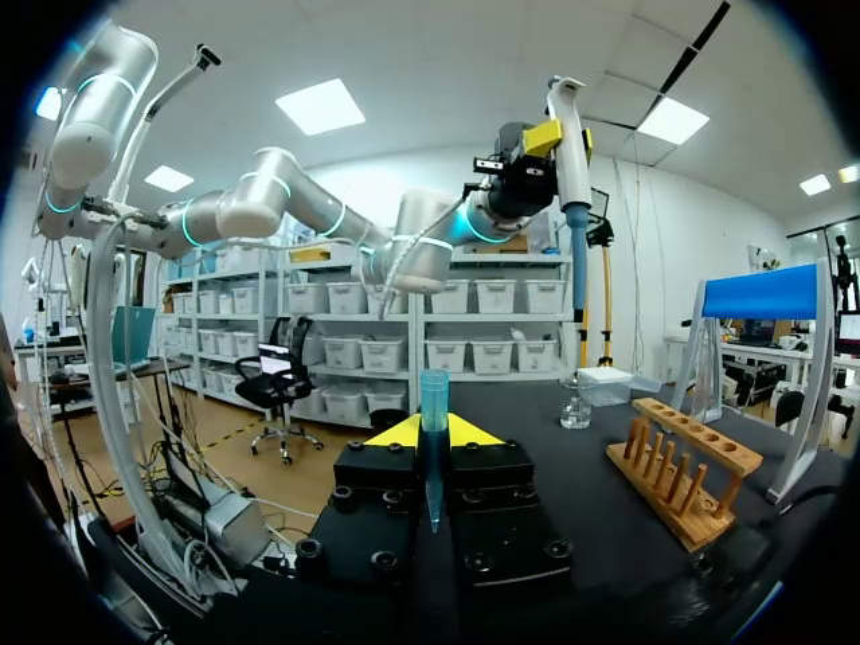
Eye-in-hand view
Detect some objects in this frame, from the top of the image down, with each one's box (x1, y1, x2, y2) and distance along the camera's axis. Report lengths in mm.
1. white storage bin: [474, 280, 516, 313], 1932 mm
2. white storage bin: [431, 280, 470, 313], 1966 mm
3. white storage bin: [524, 280, 564, 313], 1885 mm
4. white storage bin: [327, 282, 367, 314], 2067 mm
5. white storage bin: [285, 284, 328, 314], 2057 mm
6. white storage bin: [232, 286, 258, 314], 2208 mm
7. white storage bin: [218, 293, 234, 314], 2262 mm
8. black office chair: [234, 317, 324, 465], 1465 mm
9. white storage bin: [199, 329, 219, 355], 2286 mm
10. white storage bin: [215, 331, 236, 357], 2226 mm
11. white storage bin: [234, 332, 259, 357], 2178 mm
12. white storage bin: [322, 336, 361, 368], 2024 mm
13. white storage bin: [360, 337, 406, 374], 1956 mm
14. white storage bin: [425, 339, 466, 372], 1962 mm
15. white storage bin: [470, 340, 513, 375], 1887 mm
16. white storage bin: [517, 340, 556, 372], 1893 mm
17. white storage bin: [576, 367, 632, 407], 536 mm
18. white storage bin: [366, 382, 407, 413], 2056 mm
19. white storage bin: [322, 384, 367, 423], 2005 mm

